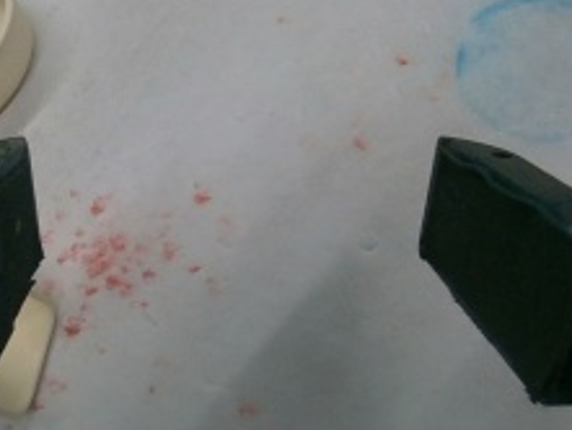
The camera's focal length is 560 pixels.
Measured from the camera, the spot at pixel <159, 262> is 15.2 centimetres away.
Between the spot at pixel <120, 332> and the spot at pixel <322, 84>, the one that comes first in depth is the spot at pixel <120, 332>.
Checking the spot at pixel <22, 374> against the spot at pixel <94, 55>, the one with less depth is the spot at pixel <22, 374>.
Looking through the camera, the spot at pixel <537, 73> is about 15.8 centimetres away.
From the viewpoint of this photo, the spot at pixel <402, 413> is 12.8 centimetres away.
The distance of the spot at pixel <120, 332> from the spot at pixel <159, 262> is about 2.1 centimetres.
